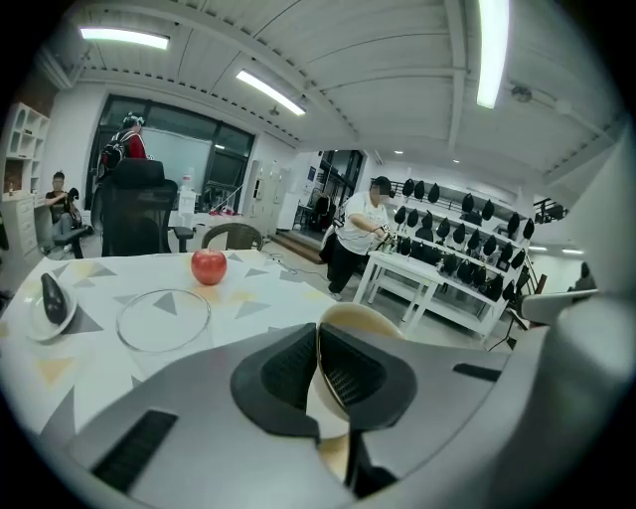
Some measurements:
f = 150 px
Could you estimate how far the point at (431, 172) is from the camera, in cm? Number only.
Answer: 553.7
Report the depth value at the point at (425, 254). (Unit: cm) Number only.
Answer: 183.4
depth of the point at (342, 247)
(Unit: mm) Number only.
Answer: 1654
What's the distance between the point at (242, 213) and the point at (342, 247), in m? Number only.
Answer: 2.863
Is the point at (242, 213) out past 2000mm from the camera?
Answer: Yep.
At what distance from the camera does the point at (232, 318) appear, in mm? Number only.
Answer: 228
